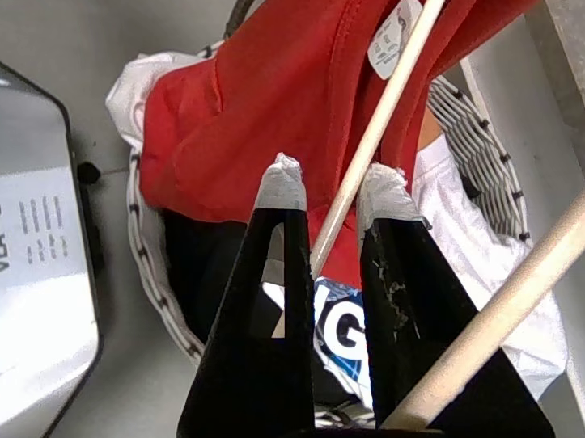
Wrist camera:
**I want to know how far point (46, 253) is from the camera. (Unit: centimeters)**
Depth: 47.3 centimeters.

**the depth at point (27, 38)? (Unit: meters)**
Around 0.745 meters.

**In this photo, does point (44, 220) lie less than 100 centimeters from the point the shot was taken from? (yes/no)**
yes

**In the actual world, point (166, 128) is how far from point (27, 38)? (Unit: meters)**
Somewhere around 0.495 meters.

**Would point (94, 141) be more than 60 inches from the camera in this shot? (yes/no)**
no

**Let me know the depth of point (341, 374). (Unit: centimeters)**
Roughly 42.7 centimeters from the viewpoint.

